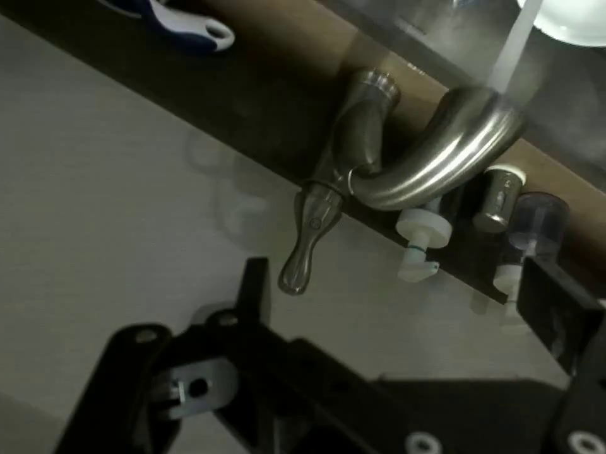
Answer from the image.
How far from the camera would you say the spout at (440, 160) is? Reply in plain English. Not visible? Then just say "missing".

The spout at (440, 160) sits 11.0 in from the camera.

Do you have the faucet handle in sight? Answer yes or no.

yes

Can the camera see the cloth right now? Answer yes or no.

no

